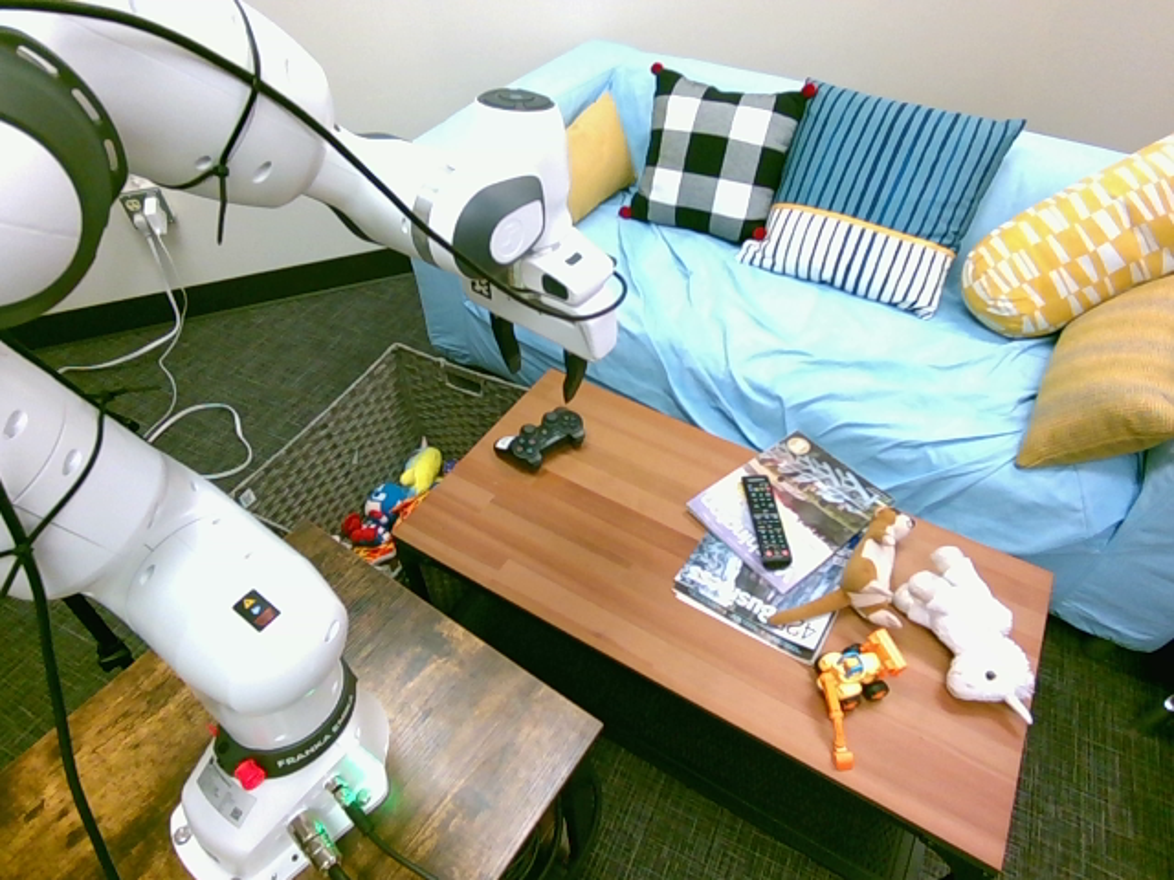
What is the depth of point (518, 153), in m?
0.660
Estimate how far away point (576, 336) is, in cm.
80.9
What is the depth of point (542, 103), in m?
0.684
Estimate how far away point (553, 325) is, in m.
0.823
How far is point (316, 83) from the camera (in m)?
0.432
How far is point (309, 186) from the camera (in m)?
0.456
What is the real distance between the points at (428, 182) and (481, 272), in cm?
8.9
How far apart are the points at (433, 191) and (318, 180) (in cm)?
20.4
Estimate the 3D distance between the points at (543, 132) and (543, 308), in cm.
19.8
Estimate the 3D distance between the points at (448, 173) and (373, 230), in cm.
9.1
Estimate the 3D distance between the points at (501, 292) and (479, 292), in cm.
3.8
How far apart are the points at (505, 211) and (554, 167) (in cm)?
8.8
